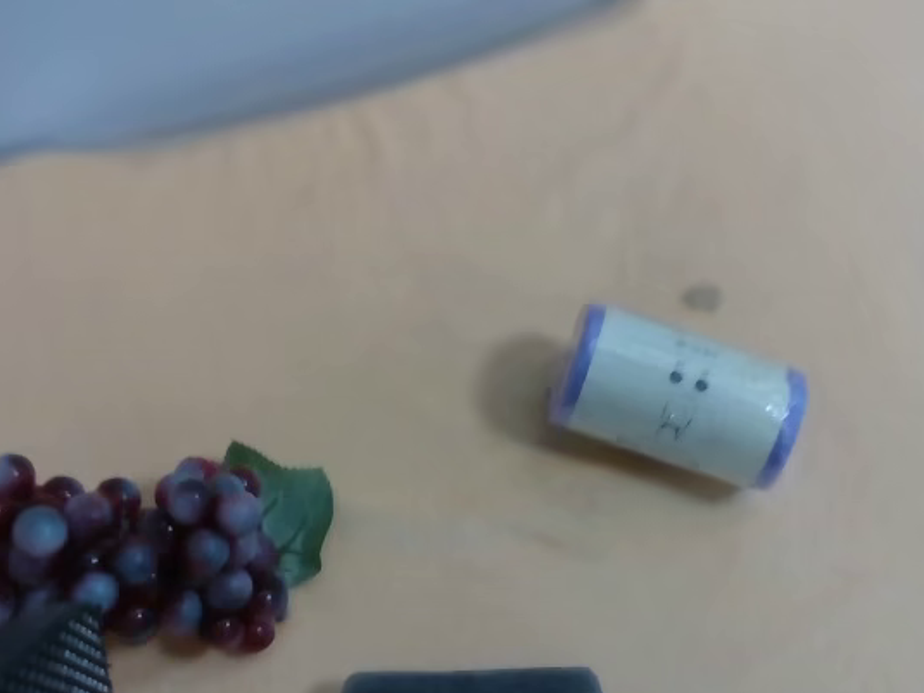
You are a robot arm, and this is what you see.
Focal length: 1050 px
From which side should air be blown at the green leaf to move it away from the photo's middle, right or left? right
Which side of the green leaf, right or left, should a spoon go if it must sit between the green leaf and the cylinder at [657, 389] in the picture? right
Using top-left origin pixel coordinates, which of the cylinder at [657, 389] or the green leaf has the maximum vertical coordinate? the green leaf
